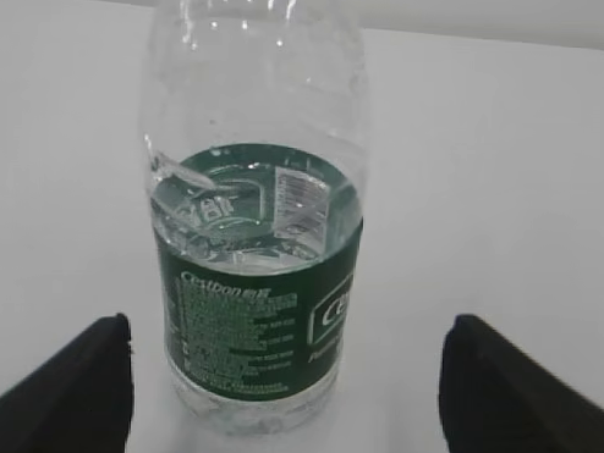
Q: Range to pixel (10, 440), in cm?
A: Roughly 7.5 centimeters.
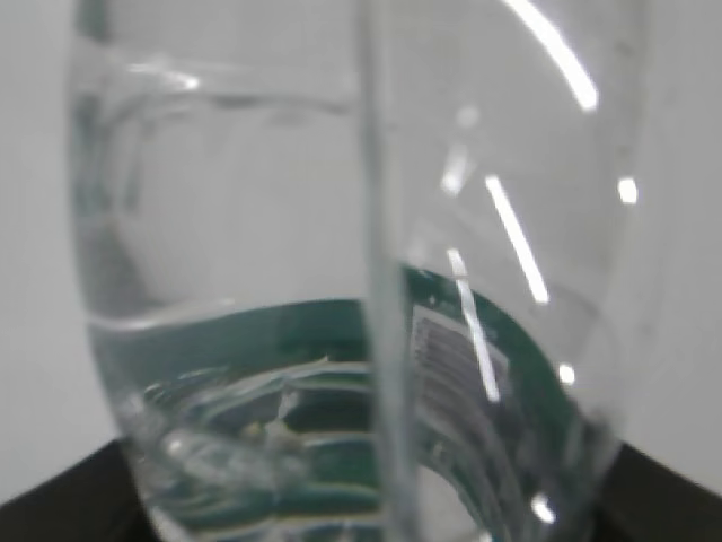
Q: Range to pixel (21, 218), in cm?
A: Roughly 26.7 centimeters.
